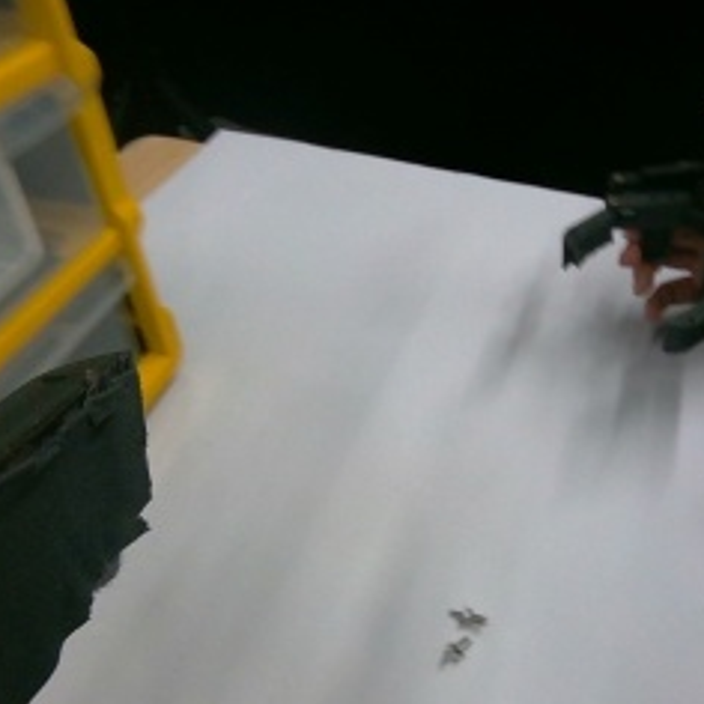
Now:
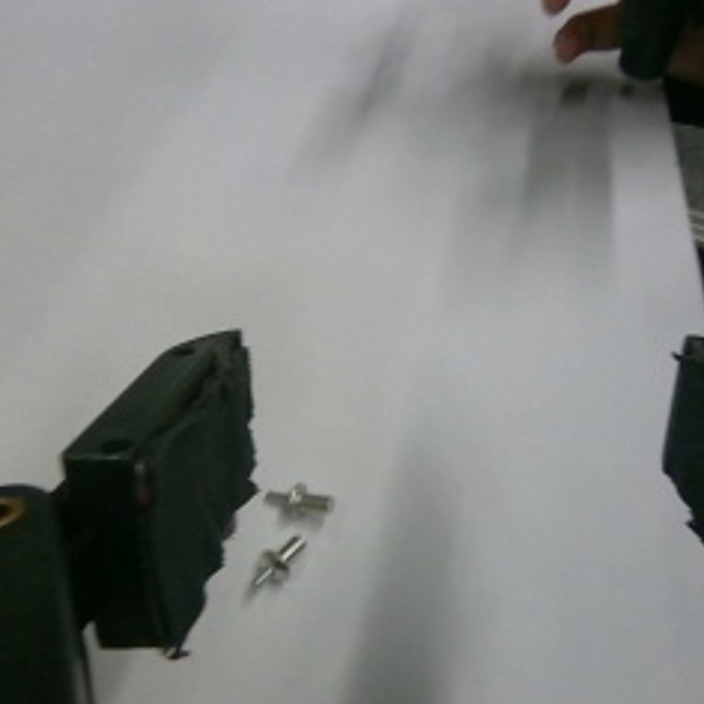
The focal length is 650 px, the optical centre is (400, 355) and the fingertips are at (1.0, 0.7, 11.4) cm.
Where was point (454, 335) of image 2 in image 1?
[563, 519]
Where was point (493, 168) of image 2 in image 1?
[595, 394]
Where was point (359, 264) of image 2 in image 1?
[505, 466]
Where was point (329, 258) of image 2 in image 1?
[487, 462]
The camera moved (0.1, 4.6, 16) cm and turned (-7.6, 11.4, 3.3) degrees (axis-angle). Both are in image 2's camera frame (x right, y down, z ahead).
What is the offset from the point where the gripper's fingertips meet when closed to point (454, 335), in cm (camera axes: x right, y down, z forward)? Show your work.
Same point in image 1: (563, 519)
Lens distortion: small
Without the rotation = (563, 519) rotated by (7.6, -11.4, -3.3) degrees = (434, 421)
Shift in y = 421 − 335 = 86 px
Pixels from centre = 421 − 355 = 66 px
Depth = (focal length × move down − pixels from centre × move ahead) / shift = (650 × 4.6 − 66 × 16) / 86 = (2990 − 1056) / 86 = 1934 / 86 = 22.5 cm
Right of the camera = (x − centre x) × depth / focal length = (454 − 400) × 22.5 / 650 = 1.9 cm
Down from the camera = (y − centre y) × depth / focal length = (335 − 355) × 22.5 / 650 = -0.7 cm
From the fingertips = (right, down, depth) − fingertips = (1.9, -0.7, 22.5) − (1.0, 0.7, 11.4) = (0.9, -1.4, 11.1) cm
Is that point where the fingertips would close? no
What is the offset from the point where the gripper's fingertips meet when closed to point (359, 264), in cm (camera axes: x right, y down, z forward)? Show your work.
Same point in image 1: (505, 466)
Lens distortion: small
Without the rotation = (505, 466) rotated by (7.6, -11.4, -3.3) degrees = (378, 375)
Shift in y = 375 − 264 = 111 px
Pixels from centre = 375 − 355 = 20 px
Depth = (focal length × move down − pixels from centre × move ahead) / shift = (650 × 4.6 − 20 × 16) / 111 = (2990 − 320) / 111 = 2670 / 111 = 24.1 cm
Right of the camera = (x − centre x) × depth / focal length = (359 − 400) × 24.1 / 650 = -1.5 cm
Down from the camera = (y − centre y) × depth / focal length = (264 − 355) × 24.1 / 650 = -3.4 cm
From the fingertips = (right, down, depth) − fingertips = (-1.5, -3.4, 24.1) − (1.0, 0.7, 11.4) = (-2.5, -4.1, 12.7) cm
Is that point where the fingertips would close? no
